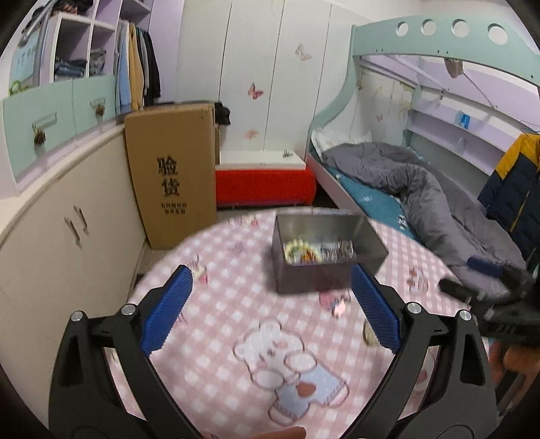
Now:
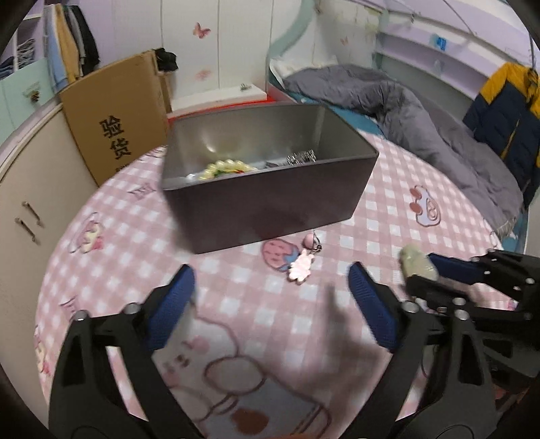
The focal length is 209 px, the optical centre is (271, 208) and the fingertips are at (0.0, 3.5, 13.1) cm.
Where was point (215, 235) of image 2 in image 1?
[293, 286]
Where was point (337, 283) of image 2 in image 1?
[357, 319]
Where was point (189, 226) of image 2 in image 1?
[282, 282]
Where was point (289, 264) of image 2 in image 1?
[333, 307]
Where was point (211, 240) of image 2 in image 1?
[290, 289]
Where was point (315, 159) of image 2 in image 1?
[352, 249]
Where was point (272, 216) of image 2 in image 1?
[325, 280]
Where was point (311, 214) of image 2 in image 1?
[346, 280]
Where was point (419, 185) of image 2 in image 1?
[416, 267]
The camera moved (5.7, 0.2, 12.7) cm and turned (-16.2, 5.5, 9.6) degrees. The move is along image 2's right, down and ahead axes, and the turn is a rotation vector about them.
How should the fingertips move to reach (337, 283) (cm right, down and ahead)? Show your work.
In image 1: (357, 319)
Lens distortion: too large to triangulate
Depth ≈ 13.7 cm
Right of the camera ≈ 4.7 cm
Down from the camera ≈ 5.3 cm
Offset = (right, down, depth) − fingertips = (4.7, 5.3, 13.7) − (0.0, 3.5, 13.1) = (4.7, 1.8, 0.6) cm
Would the fingertips close on that exact spot? no
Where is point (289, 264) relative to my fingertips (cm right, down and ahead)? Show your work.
In image 1: (333, 307)
Lens distortion: too large to triangulate
Depth ≈ 14.7 cm
Right of the camera = (x − centre x) × depth ÷ focal length = (289 − 271) × 14.7 ÷ 209 = 1.3 cm
Down from the camera = (y − centre y) × depth ÷ focal length = (264 − 208) × 14.7 ÷ 209 = 3.9 cm
Offset = (right, down, depth) − fingertips = (1.3, 3.9, 14.7) − (0.0, 3.5, 13.1) = (1.3, 0.4, 1.6) cm
Would the fingertips close on that exact spot? maybe
